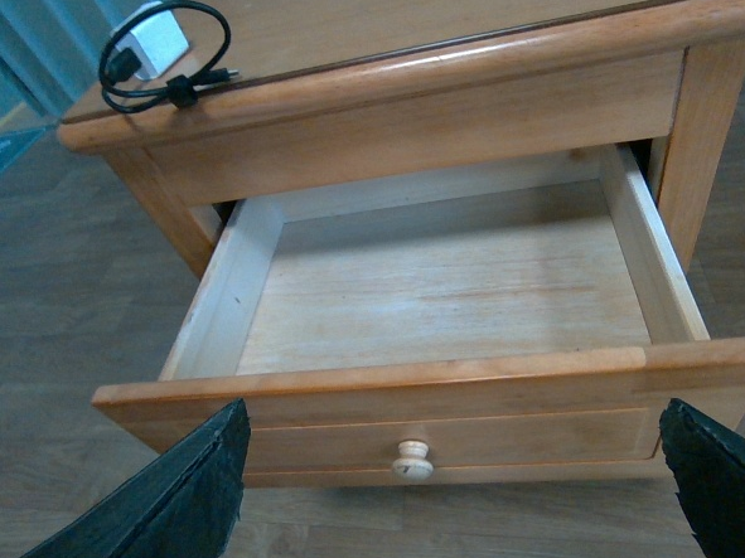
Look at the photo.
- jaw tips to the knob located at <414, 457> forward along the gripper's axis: 138 mm
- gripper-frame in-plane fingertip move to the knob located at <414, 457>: 3 mm left, 166 mm down
